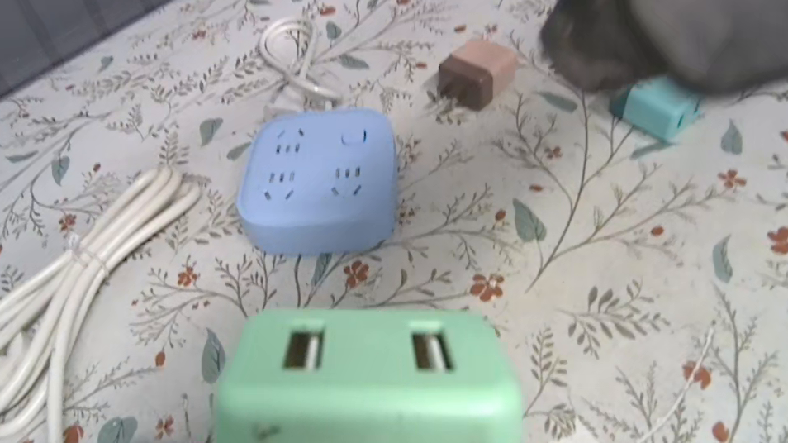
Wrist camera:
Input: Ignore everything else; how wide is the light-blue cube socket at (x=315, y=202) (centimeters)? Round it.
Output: 10cm
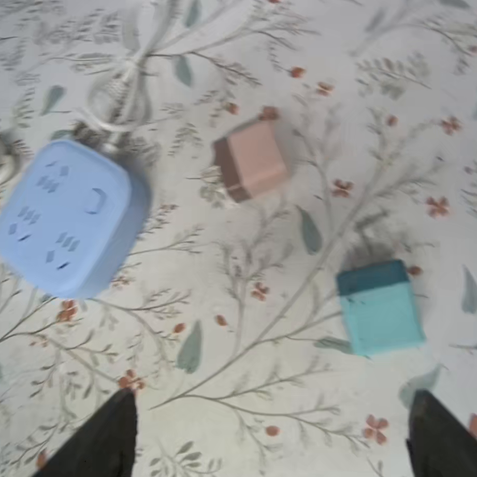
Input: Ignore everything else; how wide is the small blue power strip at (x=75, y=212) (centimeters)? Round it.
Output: 10cm
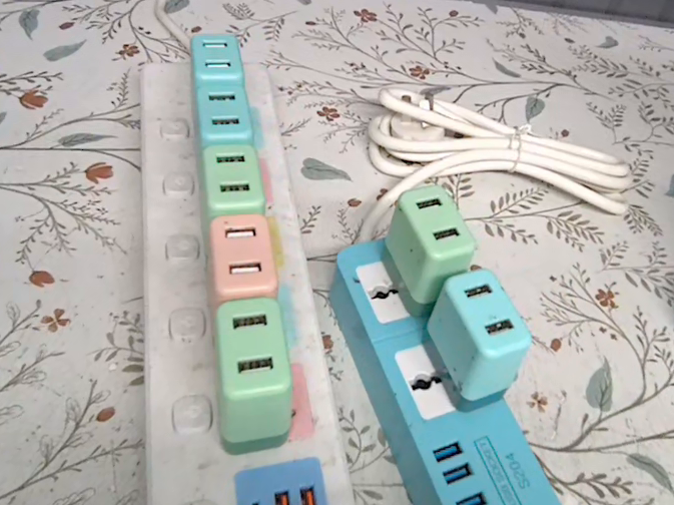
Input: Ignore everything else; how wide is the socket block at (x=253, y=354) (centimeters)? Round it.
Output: 3cm
